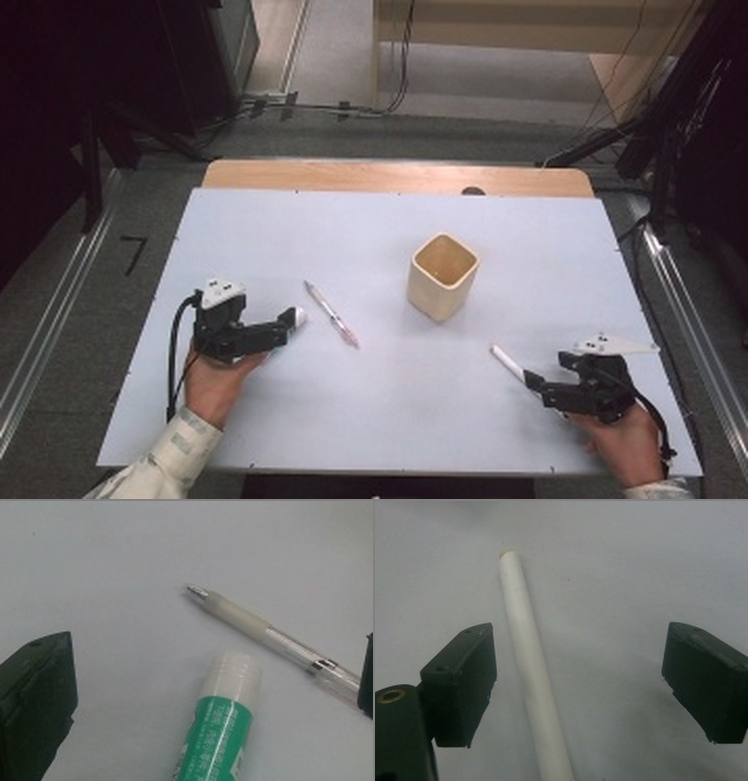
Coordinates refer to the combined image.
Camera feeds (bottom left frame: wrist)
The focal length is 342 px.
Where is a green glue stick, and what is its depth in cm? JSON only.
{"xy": [211, 752], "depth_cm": 12.9}
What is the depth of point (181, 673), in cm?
17.4
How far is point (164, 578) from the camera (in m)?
0.21
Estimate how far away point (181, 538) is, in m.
0.23
